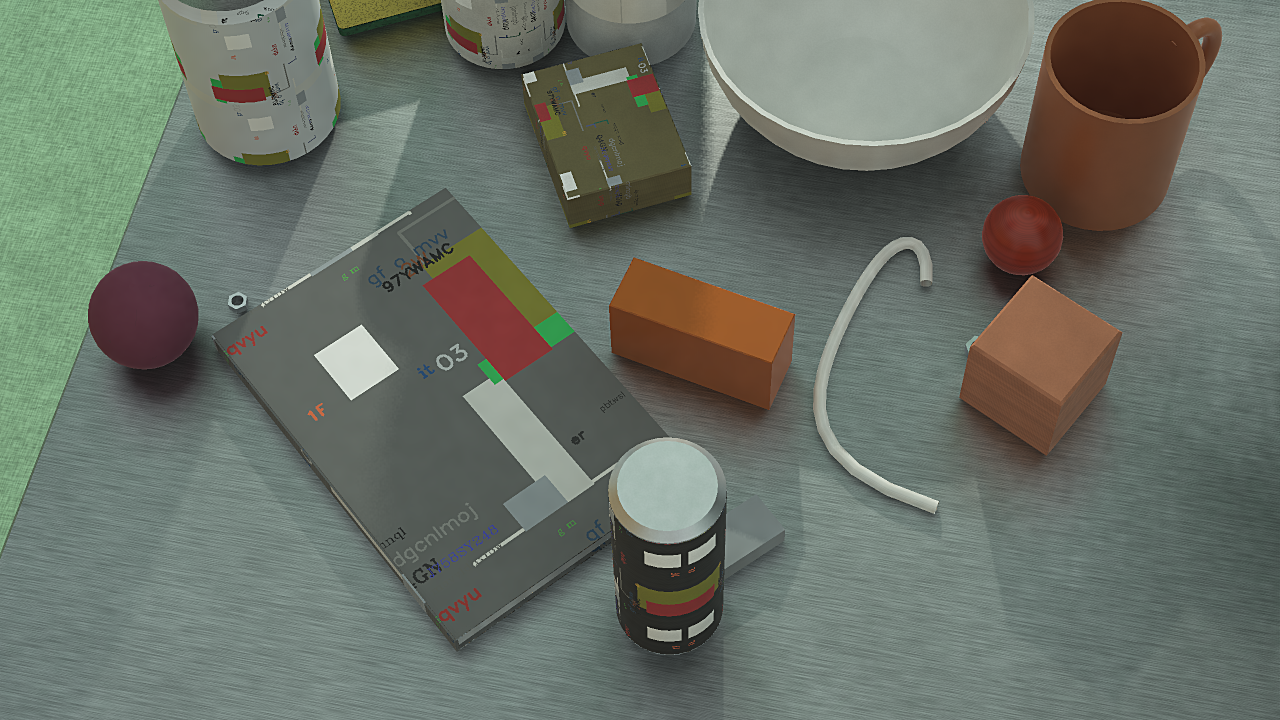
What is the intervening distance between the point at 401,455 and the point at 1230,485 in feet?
1.389

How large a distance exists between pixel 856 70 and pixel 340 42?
0.981 feet

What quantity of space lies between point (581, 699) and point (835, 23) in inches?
17.13

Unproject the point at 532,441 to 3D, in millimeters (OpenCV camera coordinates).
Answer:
(-55, 42, 1133)

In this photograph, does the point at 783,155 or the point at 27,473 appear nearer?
the point at 783,155

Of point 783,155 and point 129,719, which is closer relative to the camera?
point 129,719

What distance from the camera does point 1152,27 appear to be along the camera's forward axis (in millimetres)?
1173

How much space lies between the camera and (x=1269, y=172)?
4.022ft

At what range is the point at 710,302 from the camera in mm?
1133

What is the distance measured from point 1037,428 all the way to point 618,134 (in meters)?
0.280

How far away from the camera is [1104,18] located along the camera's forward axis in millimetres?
1176

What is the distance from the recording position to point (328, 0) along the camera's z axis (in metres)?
1.301

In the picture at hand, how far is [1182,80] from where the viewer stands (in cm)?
117.6

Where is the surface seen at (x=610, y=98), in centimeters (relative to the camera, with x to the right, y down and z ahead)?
(-1.6, -14.5, 122.5)

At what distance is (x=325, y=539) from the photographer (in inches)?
44.20

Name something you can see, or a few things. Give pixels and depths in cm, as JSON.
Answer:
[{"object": "book", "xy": [444, 412], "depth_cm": 114.3}, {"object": "mug", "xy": [1115, 81], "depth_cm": 122.1}]

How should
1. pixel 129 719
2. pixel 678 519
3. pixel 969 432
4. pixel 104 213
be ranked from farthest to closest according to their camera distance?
pixel 104 213, pixel 969 432, pixel 129 719, pixel 678 519

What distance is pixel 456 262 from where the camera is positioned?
1.190 meters
